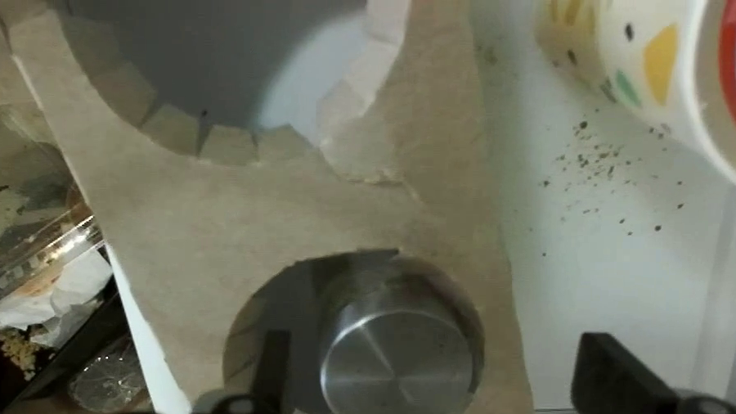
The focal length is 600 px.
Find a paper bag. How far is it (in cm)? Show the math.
Position in the image: (230, 209)
Edges: (116, 251), (493, 191)
Size in pixels = sqrt((493 - 116)**2 + (251 - 191)**2) = 382 px
True size ~ 10.4 cm
Depth = focal length * true size / size in pixels = 600 * 10.4 / 382 = 16.3 cm
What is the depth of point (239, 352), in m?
0.19
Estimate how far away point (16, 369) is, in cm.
50.2
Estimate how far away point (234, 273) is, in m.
0.17
